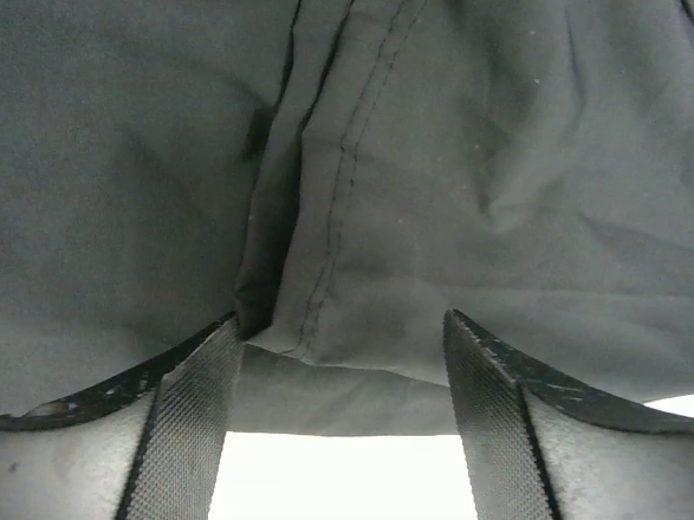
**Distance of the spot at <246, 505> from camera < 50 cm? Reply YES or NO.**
YES.

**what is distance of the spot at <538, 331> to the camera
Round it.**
Depth: 20 cm.

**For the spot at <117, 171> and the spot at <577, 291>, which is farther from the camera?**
The spot at <577, 291> is deeper.

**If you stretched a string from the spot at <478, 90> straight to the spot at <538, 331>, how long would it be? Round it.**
I get 10 cm.

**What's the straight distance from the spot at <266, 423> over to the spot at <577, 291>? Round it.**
14 cm

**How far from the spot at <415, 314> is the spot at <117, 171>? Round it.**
Best guess: 11 cm.

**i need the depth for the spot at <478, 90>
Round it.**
15 cm from the camera.

